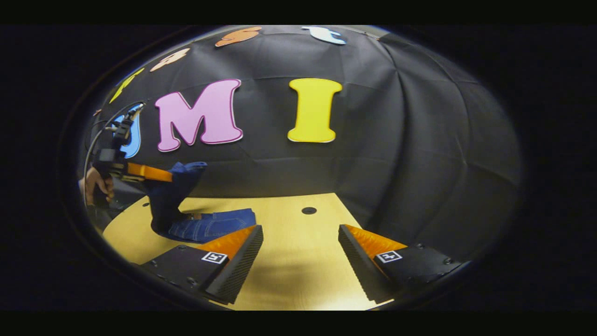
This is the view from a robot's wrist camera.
Where in the image do you see the wooden table, and how far from the camera (in centimetres)? -> 289,266, 24.1 centimetres
Tell me how far it is between pixel 226,98 and pixel 279,103. -> About 17.2 centimetres, straight-line.
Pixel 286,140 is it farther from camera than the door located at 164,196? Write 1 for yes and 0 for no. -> This image doesn't seem to have a door in it.
